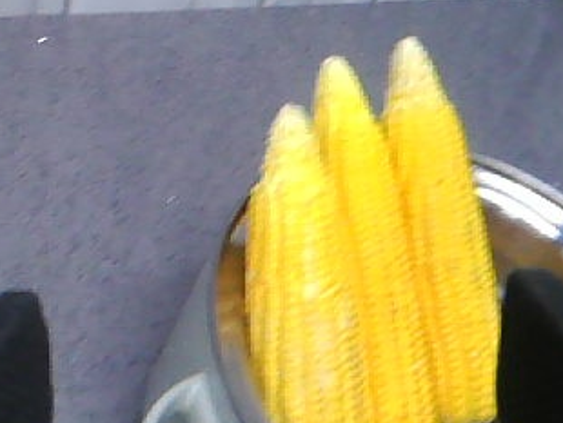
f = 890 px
The spot at pixel x=57, y=338 — depth?
Answer: Roughly 0.490 m
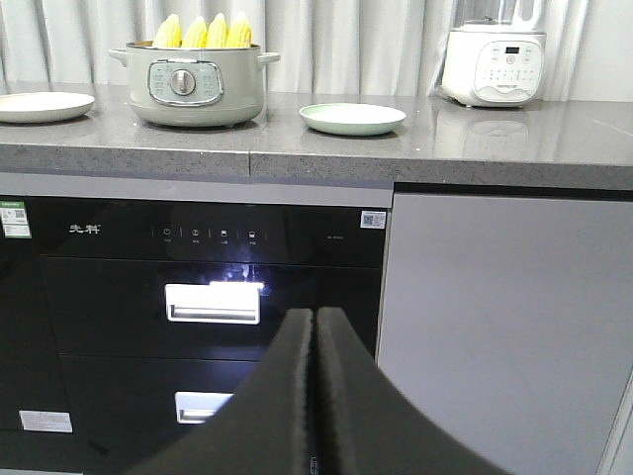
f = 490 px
The spot at pixel x=442, y=50 — depth?
Answer: Roughly 1.277 m
